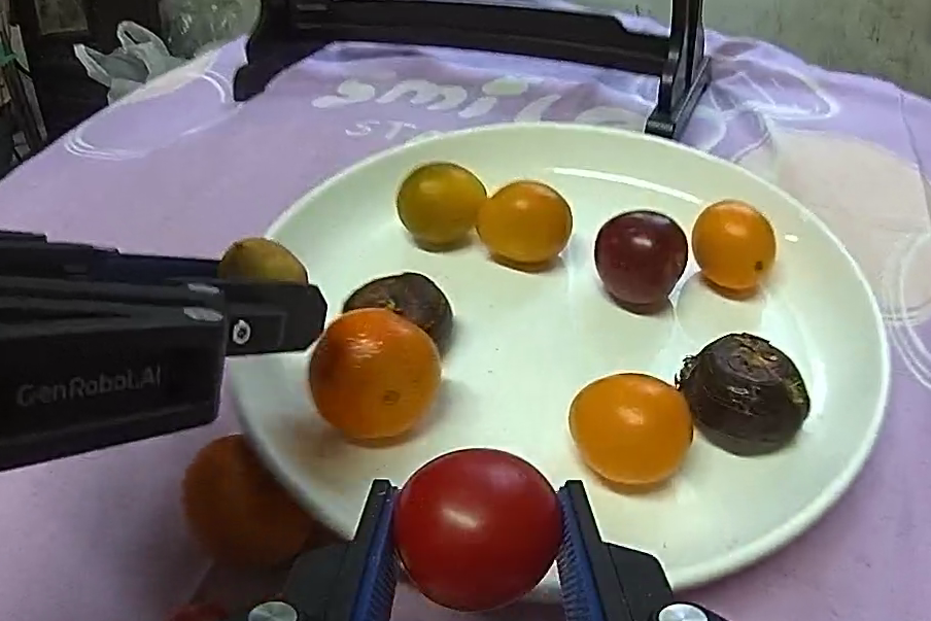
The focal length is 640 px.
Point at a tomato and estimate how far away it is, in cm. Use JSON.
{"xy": [478, 518], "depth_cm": 10.3}
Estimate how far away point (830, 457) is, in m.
0.18
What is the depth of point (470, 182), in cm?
28.0
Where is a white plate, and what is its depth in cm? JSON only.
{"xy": [529, 337], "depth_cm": 25.2}
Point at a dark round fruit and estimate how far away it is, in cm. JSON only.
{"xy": [639, 248], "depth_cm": 24.1}
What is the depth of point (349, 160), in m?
0.36
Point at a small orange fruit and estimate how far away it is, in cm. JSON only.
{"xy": [735, 244], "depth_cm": 24.6}
